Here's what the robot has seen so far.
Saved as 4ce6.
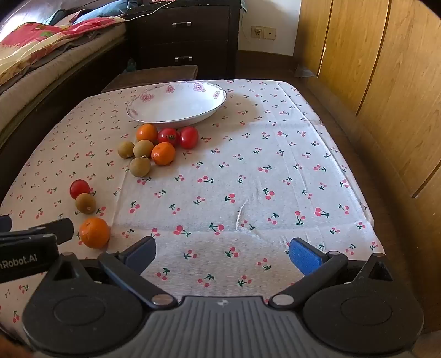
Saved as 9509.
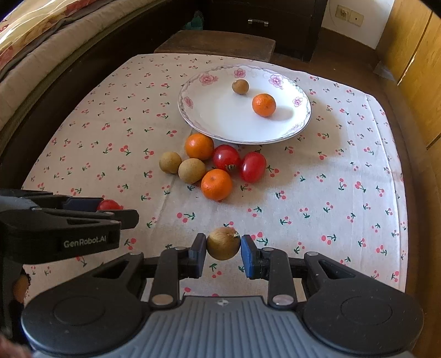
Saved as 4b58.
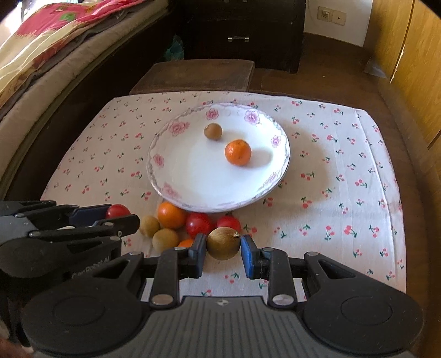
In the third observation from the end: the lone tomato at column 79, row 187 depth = 21.4 centimetres.
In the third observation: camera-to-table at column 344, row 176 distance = 24.7 centimetres.
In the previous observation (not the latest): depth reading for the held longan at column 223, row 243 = 13.8 centimetres.
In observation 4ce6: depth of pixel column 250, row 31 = 106.1 centimetres.
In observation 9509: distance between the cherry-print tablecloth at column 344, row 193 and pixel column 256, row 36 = 46.2 centimetres.
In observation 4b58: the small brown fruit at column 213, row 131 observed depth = 27.9 centimetres.
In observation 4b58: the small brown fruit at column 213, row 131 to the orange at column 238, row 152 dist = 5.6 centimetres.
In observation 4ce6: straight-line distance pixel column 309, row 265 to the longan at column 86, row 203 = 23.4 centimetres.
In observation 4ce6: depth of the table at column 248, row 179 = 25.5 centimetres.
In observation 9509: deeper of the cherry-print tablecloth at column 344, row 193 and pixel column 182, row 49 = Pixel column 182, row 49.
